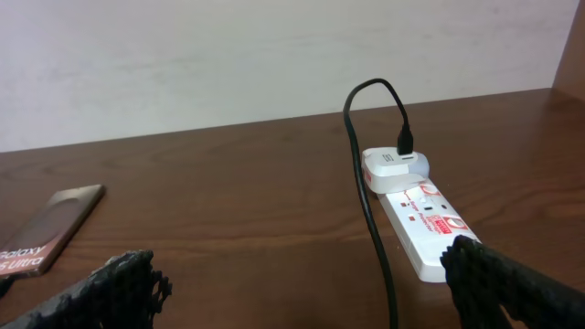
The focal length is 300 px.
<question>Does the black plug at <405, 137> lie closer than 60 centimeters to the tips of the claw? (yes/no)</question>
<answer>yes</answer>
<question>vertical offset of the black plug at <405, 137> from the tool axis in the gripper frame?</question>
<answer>down: 4.0 centimeters</answer>
